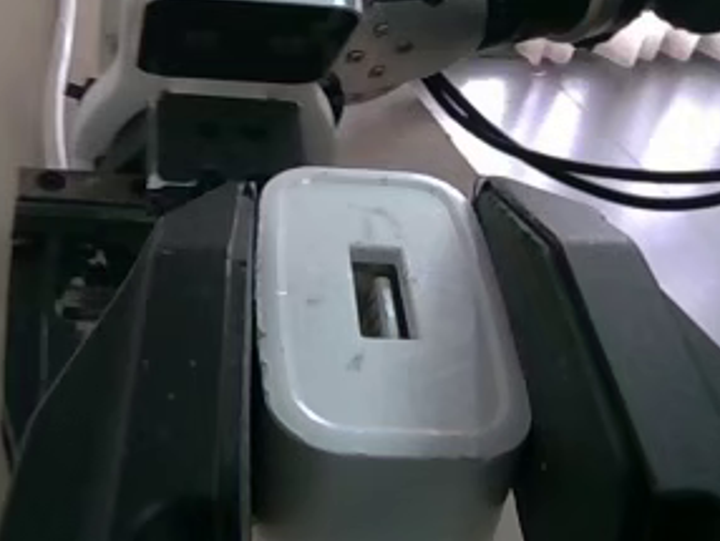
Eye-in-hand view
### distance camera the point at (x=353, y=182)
About 100 mm from the camera.

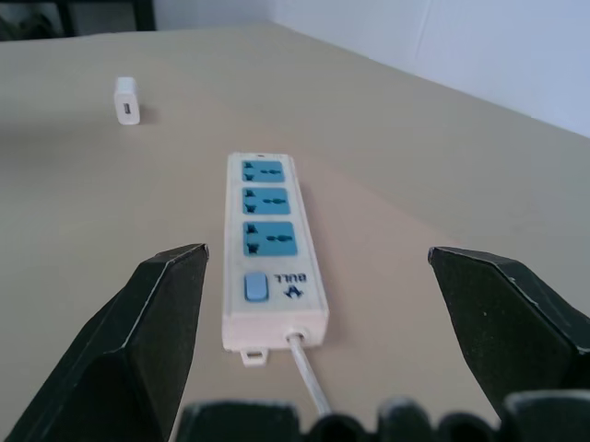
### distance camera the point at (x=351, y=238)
About 307 mm from the camera.

